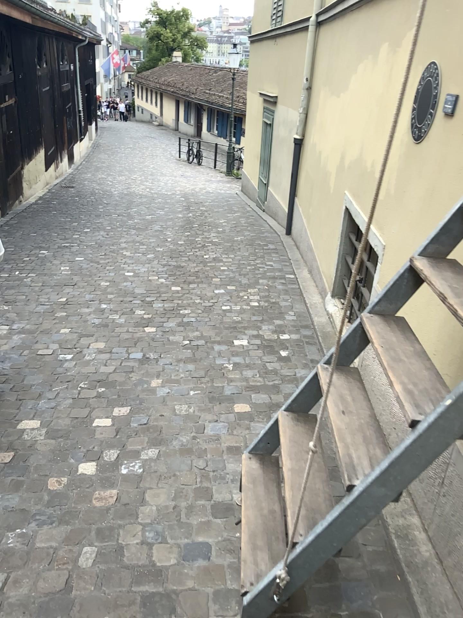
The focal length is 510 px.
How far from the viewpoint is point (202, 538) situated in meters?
1.86

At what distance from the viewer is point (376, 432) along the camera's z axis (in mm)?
1420

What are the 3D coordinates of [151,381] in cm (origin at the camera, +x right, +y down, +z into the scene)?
(-47, 47, 304)

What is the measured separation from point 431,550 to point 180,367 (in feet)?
6.13

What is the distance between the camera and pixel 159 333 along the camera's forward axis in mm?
3779

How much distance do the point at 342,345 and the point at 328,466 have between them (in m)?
0.46

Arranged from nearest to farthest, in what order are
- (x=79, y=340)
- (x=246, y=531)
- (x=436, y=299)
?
(x=246, y=531)
(x=436, y=299)
(x=79, y=340)

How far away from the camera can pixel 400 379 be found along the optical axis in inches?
51.6

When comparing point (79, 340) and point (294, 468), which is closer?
point (294, 468)

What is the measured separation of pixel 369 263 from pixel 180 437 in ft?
6.20

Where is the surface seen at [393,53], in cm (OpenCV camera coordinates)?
(97, -148, 305)

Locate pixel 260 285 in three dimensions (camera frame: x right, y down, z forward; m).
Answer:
(0.29, -0.17, 4.90)

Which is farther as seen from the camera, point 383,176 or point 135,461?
point 383,176

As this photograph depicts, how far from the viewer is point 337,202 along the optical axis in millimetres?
4469

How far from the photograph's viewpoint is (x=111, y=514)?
6.44 ft

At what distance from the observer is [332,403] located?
151 cm

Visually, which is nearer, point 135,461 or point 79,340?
point 135,461

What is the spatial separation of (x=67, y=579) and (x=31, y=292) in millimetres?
3377

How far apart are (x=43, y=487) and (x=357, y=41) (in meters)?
3.90

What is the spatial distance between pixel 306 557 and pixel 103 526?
0.88 m

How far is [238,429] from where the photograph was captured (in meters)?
2.56

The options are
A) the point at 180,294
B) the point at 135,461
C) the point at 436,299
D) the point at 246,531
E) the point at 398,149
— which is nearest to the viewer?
the point at 246,531

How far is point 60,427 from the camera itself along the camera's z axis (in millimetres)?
2529
